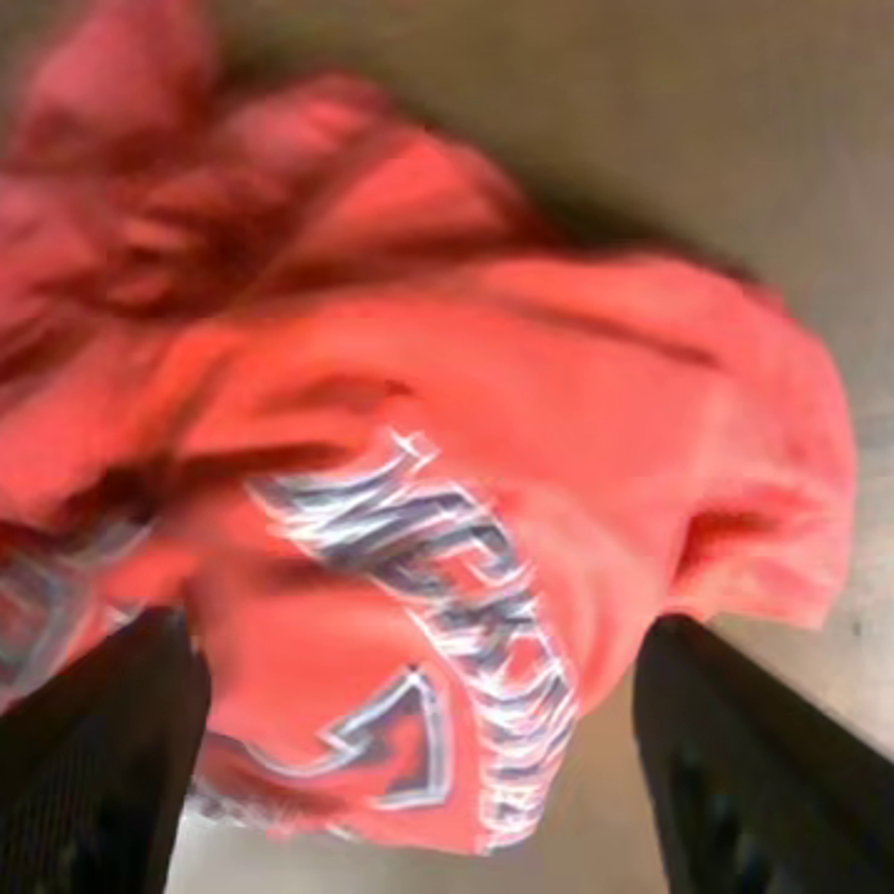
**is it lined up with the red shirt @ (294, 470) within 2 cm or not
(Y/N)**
N

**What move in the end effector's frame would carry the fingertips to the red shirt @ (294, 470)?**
left: 3.2 cm, then down: 2.0 cm, then forward: 11.3 cm

